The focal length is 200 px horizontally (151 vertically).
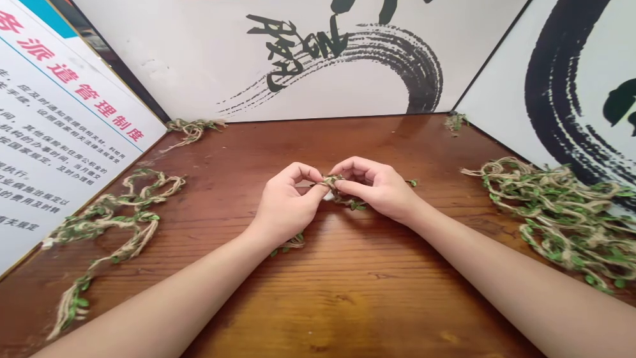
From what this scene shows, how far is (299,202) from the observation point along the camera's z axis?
22.9 cm

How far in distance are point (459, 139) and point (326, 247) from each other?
410 millimetres

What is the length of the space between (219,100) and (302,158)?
26.5cm

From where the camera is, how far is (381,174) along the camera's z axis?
0.25m

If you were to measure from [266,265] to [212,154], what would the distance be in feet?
0.96

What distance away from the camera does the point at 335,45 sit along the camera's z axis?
0.34 metres

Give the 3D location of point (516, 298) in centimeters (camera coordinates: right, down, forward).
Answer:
(16.9, 13.4, 18.8)

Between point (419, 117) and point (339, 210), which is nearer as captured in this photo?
point (339, 210)

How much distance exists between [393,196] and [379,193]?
16 mm

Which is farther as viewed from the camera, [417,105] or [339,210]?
[417,105]

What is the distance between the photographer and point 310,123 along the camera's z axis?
47.7cm

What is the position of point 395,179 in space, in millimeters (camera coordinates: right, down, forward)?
(93, 1, 246)

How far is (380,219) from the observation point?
0.29m

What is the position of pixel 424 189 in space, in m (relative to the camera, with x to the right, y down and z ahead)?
(0.169, 0.020, 0.327)

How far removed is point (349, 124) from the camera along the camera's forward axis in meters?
0.48

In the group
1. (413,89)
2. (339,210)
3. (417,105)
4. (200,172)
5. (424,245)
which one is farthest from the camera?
(417,105)

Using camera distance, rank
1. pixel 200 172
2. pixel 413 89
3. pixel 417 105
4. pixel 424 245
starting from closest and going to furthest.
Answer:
1. pixel 424 245
2. pixel 200 172
3. pixel 413 89
4. pixel 417 105

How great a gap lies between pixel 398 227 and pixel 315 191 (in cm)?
13.4

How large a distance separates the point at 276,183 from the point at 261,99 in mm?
318

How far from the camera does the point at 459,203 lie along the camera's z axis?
1.017ft

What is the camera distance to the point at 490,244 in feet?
0.69

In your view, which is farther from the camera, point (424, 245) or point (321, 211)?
point (321, 211)

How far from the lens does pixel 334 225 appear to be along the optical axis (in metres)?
0.29
